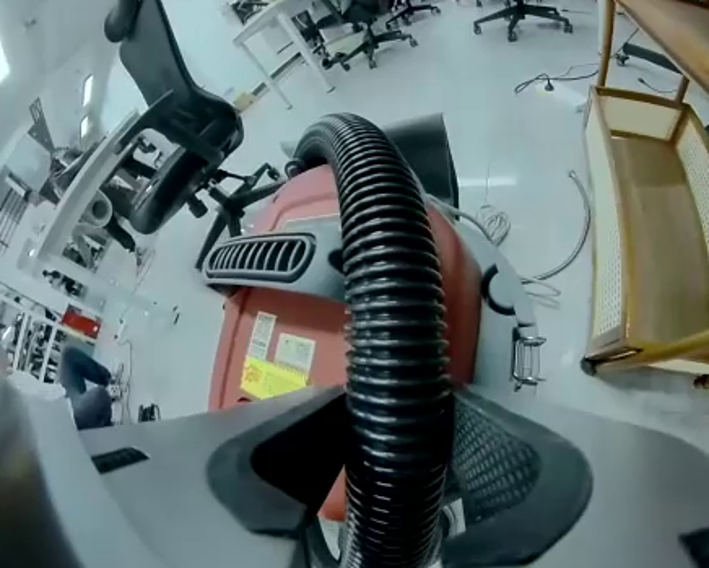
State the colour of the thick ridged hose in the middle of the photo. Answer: The thick ridged hose is black.
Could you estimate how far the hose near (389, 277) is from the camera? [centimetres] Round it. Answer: Approx. 8 cm
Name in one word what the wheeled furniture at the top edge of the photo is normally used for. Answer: Sitting
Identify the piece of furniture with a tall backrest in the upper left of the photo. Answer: It is an office chair.
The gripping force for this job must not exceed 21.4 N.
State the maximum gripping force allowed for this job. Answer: The maximum gripping force allowed is 21.4 N.
